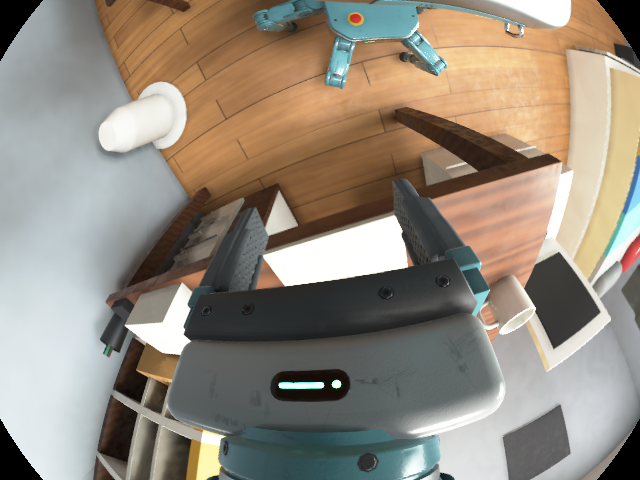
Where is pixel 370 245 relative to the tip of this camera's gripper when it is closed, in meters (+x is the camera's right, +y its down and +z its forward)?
(0.059, 0.028, 0.119)

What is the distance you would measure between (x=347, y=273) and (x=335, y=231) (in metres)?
0.072

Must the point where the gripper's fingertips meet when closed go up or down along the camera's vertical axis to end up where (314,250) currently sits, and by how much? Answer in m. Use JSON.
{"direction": "down", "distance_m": 0.034}

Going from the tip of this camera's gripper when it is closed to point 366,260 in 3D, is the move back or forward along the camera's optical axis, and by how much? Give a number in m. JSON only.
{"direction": "forward", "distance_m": 0.135}

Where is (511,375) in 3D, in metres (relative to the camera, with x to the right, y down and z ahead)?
(2.256, 1.596, 1.541)

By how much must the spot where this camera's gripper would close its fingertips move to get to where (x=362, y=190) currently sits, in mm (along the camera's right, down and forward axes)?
(205, -222, 903)

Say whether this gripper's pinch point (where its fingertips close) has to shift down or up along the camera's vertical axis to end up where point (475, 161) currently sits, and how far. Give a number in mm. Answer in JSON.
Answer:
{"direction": "up", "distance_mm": 145}

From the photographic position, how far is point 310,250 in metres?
0.276

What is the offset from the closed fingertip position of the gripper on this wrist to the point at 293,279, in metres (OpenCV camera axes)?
(-0.042, 0.078, 0.160)

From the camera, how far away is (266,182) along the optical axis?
1031 millimetres

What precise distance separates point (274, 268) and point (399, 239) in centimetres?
17.0

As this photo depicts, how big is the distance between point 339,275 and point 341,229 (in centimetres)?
7.6

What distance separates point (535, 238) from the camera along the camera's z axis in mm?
272

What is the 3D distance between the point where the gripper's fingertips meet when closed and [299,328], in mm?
105

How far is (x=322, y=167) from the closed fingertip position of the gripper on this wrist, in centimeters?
88.9

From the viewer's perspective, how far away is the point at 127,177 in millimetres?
677

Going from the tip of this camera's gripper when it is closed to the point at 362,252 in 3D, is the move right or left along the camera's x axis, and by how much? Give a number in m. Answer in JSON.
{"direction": "right", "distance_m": 0.050}

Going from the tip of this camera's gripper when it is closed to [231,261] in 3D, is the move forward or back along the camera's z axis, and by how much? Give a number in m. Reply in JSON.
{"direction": "back", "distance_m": 0.046}

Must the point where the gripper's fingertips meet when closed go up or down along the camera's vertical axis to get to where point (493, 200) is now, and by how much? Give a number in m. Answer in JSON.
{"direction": "up", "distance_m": 0.033}

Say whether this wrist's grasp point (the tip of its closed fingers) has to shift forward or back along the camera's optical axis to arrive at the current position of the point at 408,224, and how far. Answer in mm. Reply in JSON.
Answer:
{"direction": "back", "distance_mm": 34}
